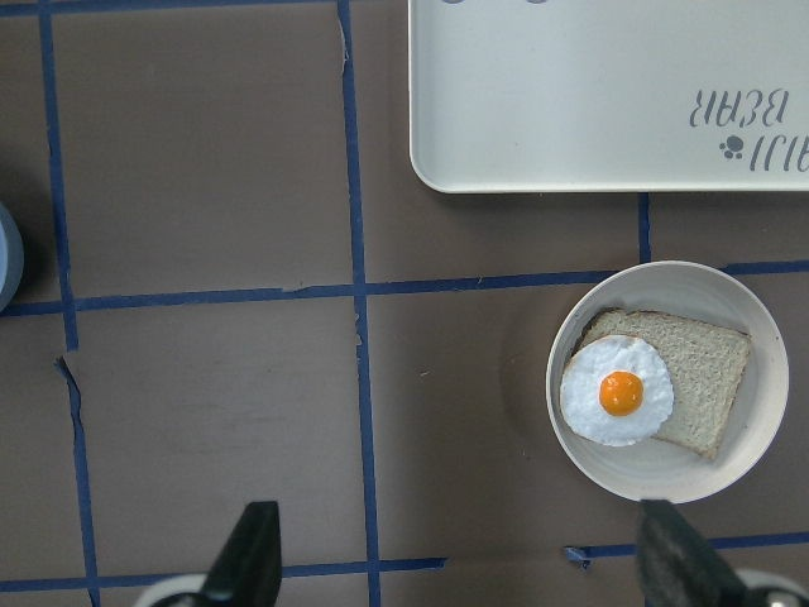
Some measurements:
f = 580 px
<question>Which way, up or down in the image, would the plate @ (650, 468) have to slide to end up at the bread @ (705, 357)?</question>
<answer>up</answer>
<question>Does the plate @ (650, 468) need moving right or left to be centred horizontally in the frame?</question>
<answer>left</answer>
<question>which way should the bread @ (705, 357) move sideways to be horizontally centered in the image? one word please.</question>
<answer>left</answer>
